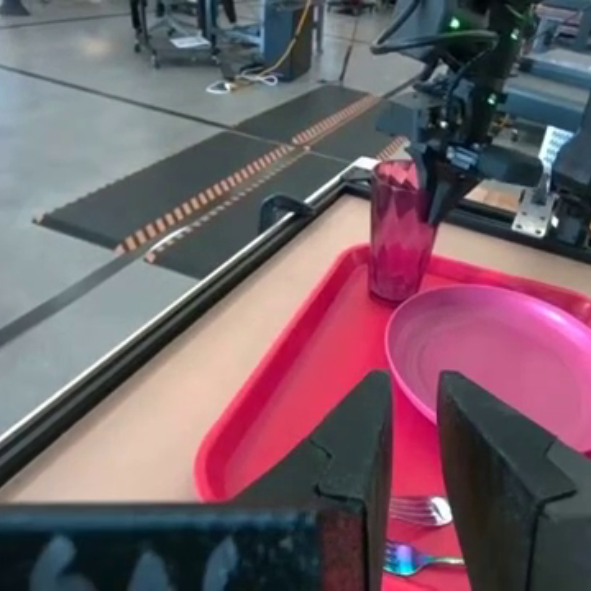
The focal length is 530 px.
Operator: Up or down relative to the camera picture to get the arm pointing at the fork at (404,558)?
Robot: Shift down.
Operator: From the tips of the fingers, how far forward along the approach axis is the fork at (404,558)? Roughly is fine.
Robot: Something like 209 mm.
